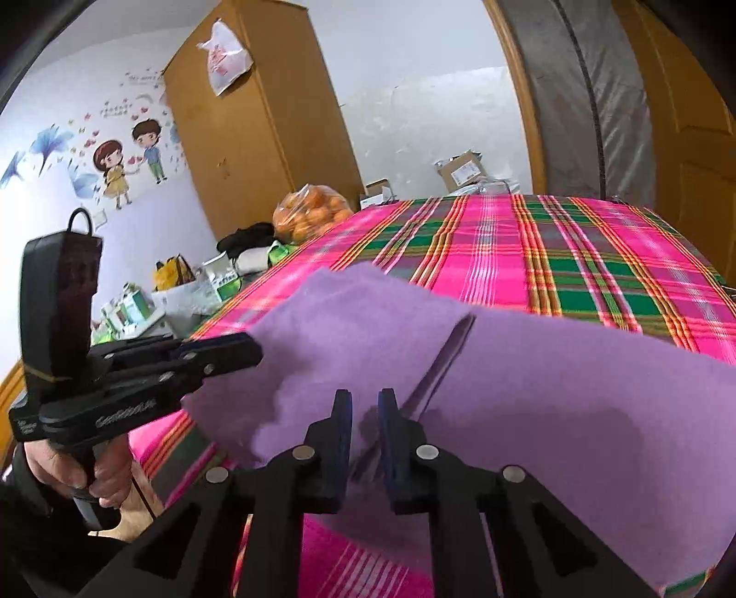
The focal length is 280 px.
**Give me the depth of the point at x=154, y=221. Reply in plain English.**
Looking through the camera, the point at x=154, y=221 is about 1228 mm away.

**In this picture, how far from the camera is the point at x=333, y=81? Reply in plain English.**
The camera sees the point at x=333, y=81 at a depth of 1162 mm.

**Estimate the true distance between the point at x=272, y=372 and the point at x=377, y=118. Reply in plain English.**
The 3D distance between the point at x=272, y=372 and the point at x=377, y=118 comes to 1534 mm.

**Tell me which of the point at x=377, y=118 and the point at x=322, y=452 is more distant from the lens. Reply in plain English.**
Out of the point at x=377, y=118 and the point at x=322, y=452, the one further from the camera is the point at x=377, y=118.

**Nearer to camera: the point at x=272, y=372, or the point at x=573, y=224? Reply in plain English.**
Depth-wise, of the point at x=272, y=372 and the point at x=573, y=224, the nearer is the point at x=272, y=372.

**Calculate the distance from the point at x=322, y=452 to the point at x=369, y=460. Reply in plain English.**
Going straight from the point at x=322, y=452 to the point at x=369, y=460 covers 58 mm.

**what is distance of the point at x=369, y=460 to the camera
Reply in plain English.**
From where the picture was taken, the point at x=369, y=460 is about 131 mm away.

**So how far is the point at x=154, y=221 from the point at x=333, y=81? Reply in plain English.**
The segment joining the point at x=154, y=221 and the point at x=333, y=81 has a length of 1311 mm.

